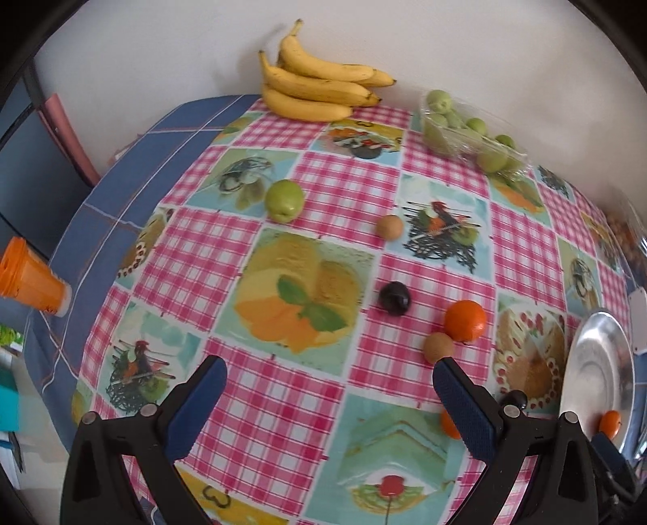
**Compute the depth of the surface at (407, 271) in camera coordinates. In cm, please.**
21.6 centimeters.

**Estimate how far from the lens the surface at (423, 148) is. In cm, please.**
29.5 centimeters.

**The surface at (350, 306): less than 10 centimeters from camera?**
No.

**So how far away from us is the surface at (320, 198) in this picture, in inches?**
10.0 inches.

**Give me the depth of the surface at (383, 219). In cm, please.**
21.7 centimeters.

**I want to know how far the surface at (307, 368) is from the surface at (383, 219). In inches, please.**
5.7 inches.

